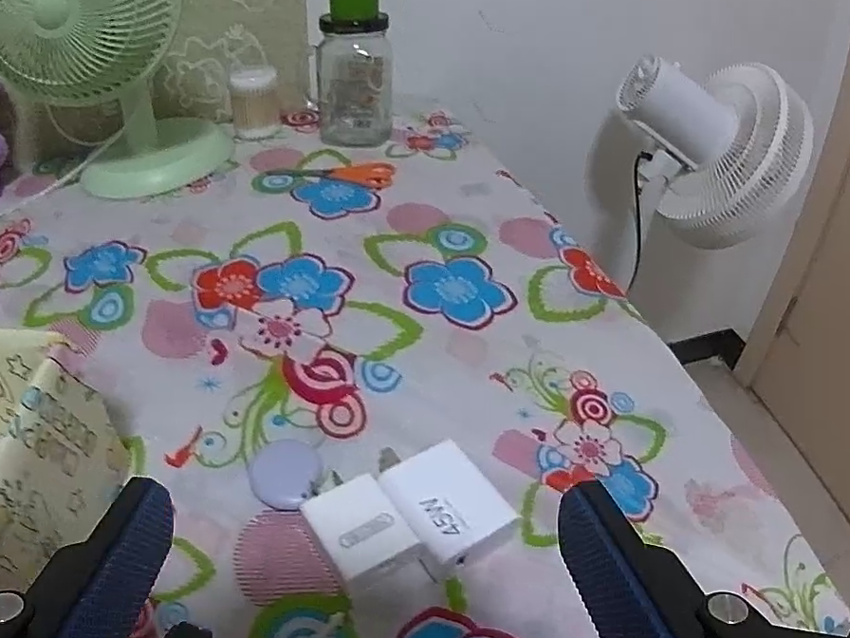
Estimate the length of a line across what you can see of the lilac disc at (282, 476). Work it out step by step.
Actual span ≈ 4.0 cm
Edge pixels: (259, 500), (312, 447)
Span in the image = sqrt((312 - 259)^2 + (500 - 447)^2) = 75 px
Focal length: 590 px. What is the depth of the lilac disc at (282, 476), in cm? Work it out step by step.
Distance = focal length * actual span / span in the image = 590 * 4.0 / 75 = 31.5 cm
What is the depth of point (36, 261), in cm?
46.5
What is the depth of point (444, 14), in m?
0.663
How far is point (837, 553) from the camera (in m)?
0.914
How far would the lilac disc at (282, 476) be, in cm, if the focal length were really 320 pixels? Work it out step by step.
Distance = focal length * actual span / span in the image = 320 * 4.0 / 75 = 17.1 cm
